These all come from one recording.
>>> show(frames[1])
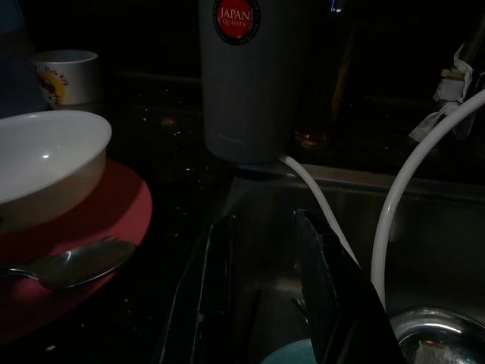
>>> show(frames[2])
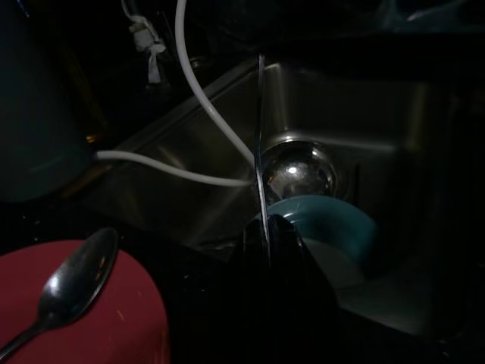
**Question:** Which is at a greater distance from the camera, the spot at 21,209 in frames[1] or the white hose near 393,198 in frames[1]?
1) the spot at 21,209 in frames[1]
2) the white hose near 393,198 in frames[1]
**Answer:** 2)

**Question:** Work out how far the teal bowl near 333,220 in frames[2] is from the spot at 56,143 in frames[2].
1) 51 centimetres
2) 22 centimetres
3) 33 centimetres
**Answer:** 3)

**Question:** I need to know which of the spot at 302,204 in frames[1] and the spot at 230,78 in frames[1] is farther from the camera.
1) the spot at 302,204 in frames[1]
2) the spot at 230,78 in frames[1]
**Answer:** 1)

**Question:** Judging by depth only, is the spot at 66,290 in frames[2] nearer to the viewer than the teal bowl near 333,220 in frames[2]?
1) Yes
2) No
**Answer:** 1)

